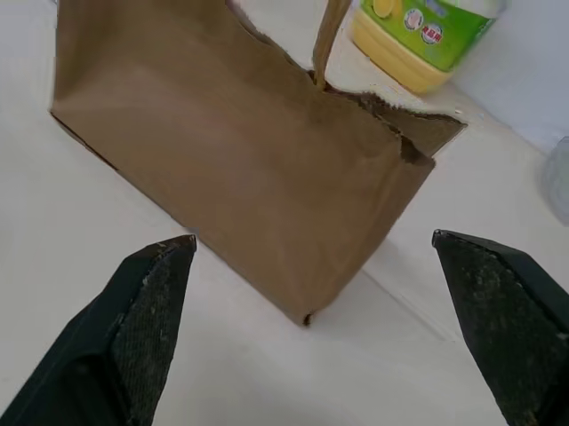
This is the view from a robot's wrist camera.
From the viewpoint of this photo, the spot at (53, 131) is 0.215 metres away.
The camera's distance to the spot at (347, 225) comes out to 0.165 metres.
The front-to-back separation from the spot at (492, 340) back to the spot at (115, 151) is 0.130 metres.
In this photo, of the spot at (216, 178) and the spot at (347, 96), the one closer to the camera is the spot at (347, 96).
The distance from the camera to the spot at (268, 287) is 0.199 metres.
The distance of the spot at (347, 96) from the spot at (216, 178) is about 0.086 metres.
